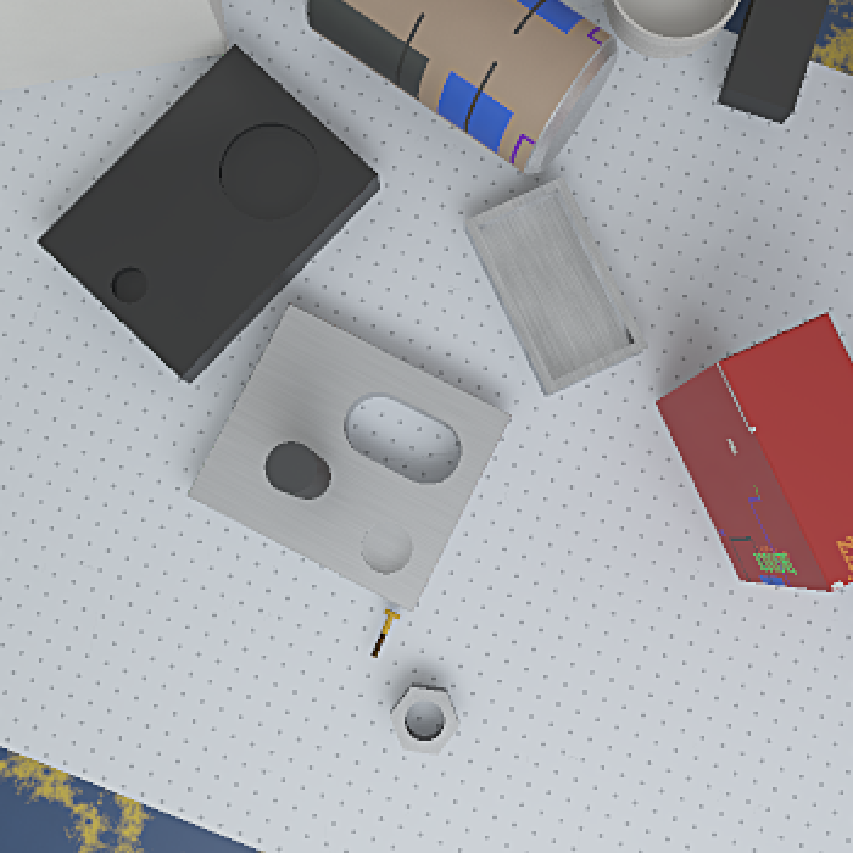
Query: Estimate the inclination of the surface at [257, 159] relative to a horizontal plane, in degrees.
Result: 0
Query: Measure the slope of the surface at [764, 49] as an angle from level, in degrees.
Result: 0
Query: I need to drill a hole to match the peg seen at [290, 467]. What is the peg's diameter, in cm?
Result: 1.9
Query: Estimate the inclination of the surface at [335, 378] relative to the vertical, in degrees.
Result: 90
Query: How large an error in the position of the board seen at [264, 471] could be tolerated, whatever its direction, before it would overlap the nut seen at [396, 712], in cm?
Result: 3.1
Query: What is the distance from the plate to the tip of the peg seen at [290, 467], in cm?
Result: 5.8
